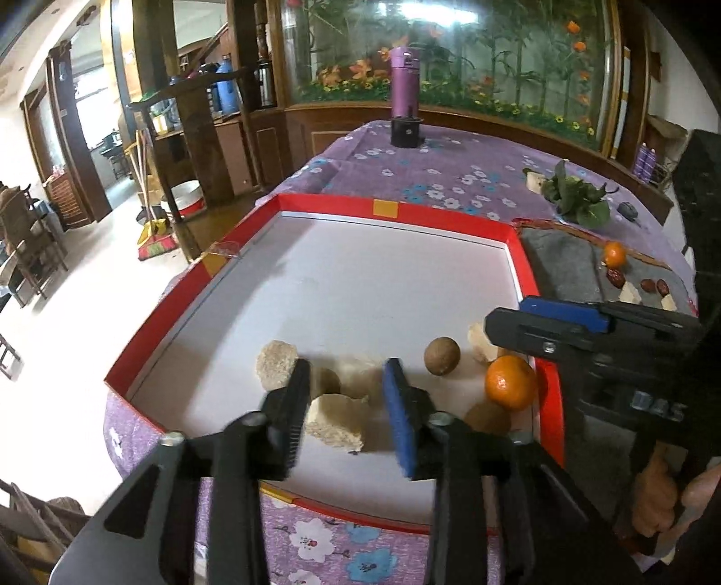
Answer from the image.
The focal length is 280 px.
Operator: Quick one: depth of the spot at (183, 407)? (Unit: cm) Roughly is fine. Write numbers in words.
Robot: fourteen centimetres
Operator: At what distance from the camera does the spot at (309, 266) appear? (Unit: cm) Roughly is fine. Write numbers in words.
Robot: twenty-three centimetres
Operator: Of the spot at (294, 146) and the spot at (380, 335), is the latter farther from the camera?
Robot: no
